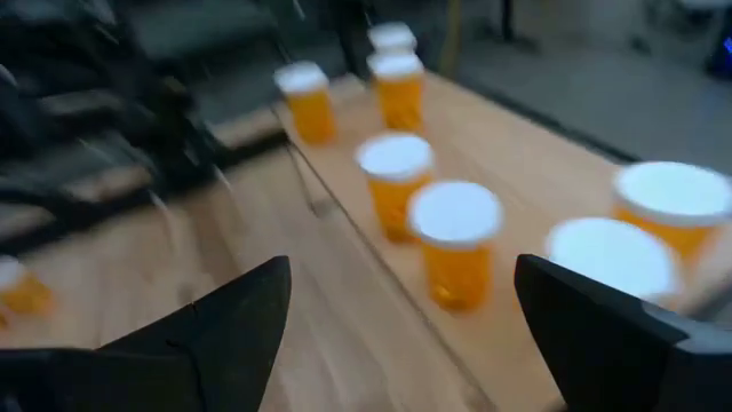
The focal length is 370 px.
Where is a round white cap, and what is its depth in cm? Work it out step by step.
Position in the image: (395, 155)
Endpoints: (356, 157), (432, 157)
Apparent span = 432 - 356 = 76 px
Physical span ~ 4.8 cm
Distance from the camera = focal length * physical span / apparent span = 370 * 4.8 / 76 = 23.4 cm
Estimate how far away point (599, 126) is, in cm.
191.3
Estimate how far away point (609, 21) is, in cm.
282.5
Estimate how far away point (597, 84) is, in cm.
220.4
